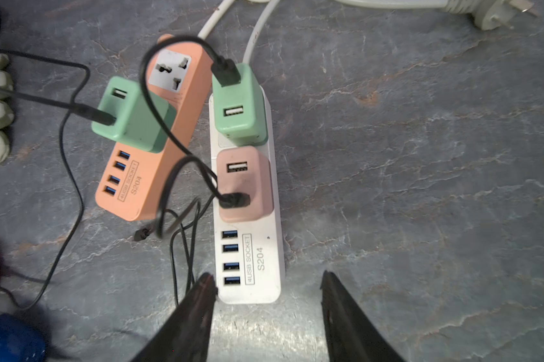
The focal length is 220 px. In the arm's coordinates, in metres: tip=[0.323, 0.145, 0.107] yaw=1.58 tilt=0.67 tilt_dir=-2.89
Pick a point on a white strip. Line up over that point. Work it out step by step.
White strip: pixel (266, 253)
Where the gripper would land: (283, 254)
Error right in the picture ≈ -0.012 m
Error up in the picture ≈ 0.001 m
Picture right, in the arm's axes = (cos(yaw), sin(yaw)) = (cos(1.58), sin(1.58)) = (-0.009, 1.000)
Picture up, in the arm's axes = (-sin(yaw), cos(yaw)) = (-1.000, -0.009)
Move = error right × picture right + error up × picture up = -0.012 × (-0.009, 1.000) + 0.001 × (-1.000, -0.009) = (-0.001, -0.012) m
Goal = tip + move = (0.323, 0.145) + (-0.001, -0.012) = (0.322, 0.133) m
Distance to move = √((-0.001)² + (-0.012)²) = 0.012 m
Already lined up (within 0.02 m)? 0.012 < 0.02, so yes
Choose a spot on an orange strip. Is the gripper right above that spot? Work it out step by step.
Orange strip: pixel (156, 182)
Where the gripper would land: (283, 254)
Error right in the picture ≈ -0.111 m
Error up in the picture ≈ 0.050 m
Picture right, in the arm's axes = (cos(yaw), sin(yaw)) = (cos(1.58), sin(1.58)) = (-0.009, 1.000)
Picture up, in the arm's axes = (-sin(yaw), cos(yaw)) = (-1.000, -0.009)
Move = error right × picture right + error up × picture up = -0.111 × (-0.009, 1.000) + 0.050 × (-1.000, -0.009) = (-0.049, -0.111) m
Goal = tip + move = (0.323, 0.145) + (-0.049, -0.111) = (0.274, 0.034) m
Distance to move = √((-0.049)² + (-0.111)²) = 0.121 m
Lined up (within 0.02 m)? 0.121 ≥ 0.02, so no
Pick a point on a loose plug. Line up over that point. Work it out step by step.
Loose plug: pixel (142, 233)
Where the gripper would land: (283, 254)
Error right in the picture ≈ -0.132 m
Error up in the picture ≈ 0.008 m
Picture right, in the arm's axes = (cos(yaw), sin(yaw)) = (cos(1.58), sin(1.58)) = (-0.009, 1.000)
Picture up, in the arm's axes = (-sin(yaw), cos(yaw)) = (-1.000, -0.009)
Move = error right × picture right + error up × picture up = -0.132 × (-0.009, 1.000) + 0.008 × (-1.000, -0.009) = (-0.007, -0.132) m
Goal = tip + move = (0.323, 0.145) + (-0.007, -0.132) = (0.316, 0.013) m
Distance to move = √((-0.007)² + (-0.132)²) = 0.132 m
Already lined up (within 0.02 m)? 0.132 ≥ 0.02, so no
